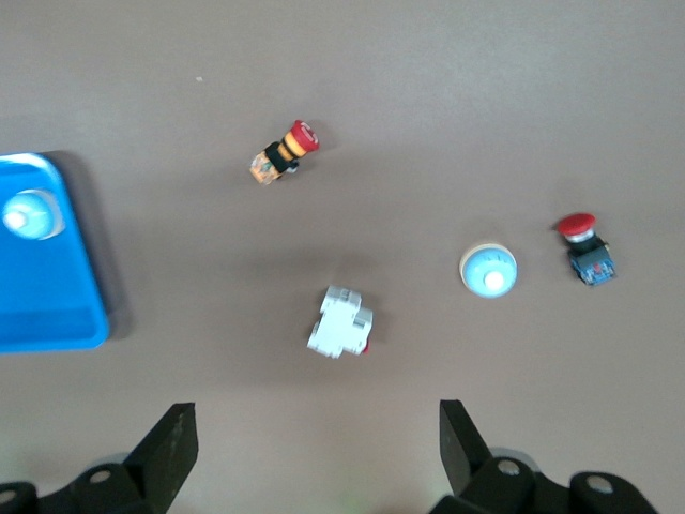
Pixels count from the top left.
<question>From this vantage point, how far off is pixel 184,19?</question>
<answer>Looks like 445 millimeters.</answer>
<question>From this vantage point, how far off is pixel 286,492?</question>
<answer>Looks like 652 millimeters.</answer>
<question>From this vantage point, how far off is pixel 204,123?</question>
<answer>Looks like 479 millimeters.</answer>
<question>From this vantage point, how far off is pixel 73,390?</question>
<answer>Looks like 632 millimeters.</answer>
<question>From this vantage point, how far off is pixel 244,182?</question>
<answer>Looks like 497 millimeters.</answer>
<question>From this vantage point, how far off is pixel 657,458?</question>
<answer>Looks like 558 millimeters.</answer>
